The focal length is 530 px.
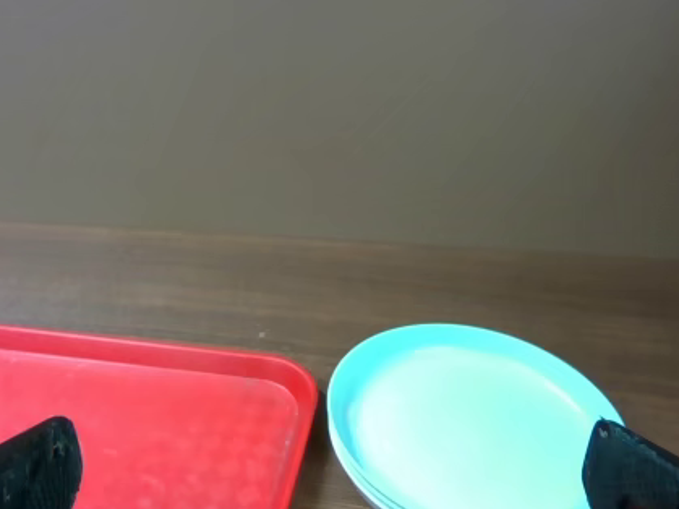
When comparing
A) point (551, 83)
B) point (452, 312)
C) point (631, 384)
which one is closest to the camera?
point (631, 384)

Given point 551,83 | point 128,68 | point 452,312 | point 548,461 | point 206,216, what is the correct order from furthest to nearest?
point 206,216
point 128,68
point 551,83
point 452,312
point 548,461

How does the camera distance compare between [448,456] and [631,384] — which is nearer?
[448,456]

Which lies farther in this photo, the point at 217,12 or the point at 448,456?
the point at 217,12

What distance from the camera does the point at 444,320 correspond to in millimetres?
480

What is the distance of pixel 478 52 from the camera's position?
53.3 cm

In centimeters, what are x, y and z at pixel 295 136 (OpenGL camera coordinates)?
(-4.9, 13.3, -59.5)

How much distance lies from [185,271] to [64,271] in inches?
5.11

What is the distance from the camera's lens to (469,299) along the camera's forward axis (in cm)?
51.4

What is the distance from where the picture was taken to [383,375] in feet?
1.248

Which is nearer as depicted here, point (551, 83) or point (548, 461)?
point (548, 461)

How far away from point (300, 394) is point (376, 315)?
134 mm

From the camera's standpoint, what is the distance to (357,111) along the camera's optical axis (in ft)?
1.881

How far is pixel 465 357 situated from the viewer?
0.404 meters

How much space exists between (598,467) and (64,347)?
0.423 meters

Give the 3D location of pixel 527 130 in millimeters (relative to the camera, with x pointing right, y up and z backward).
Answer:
(200, 132, -559)

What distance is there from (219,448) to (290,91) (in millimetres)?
386

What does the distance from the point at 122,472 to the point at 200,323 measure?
170mm

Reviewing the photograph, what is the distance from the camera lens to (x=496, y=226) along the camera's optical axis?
609 mm

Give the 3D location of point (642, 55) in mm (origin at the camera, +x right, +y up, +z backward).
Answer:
(298, 195, -516)

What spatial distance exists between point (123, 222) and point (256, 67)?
0.884 ft

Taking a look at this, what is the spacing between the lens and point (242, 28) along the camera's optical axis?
21.72 inches

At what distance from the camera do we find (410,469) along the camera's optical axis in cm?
31.6
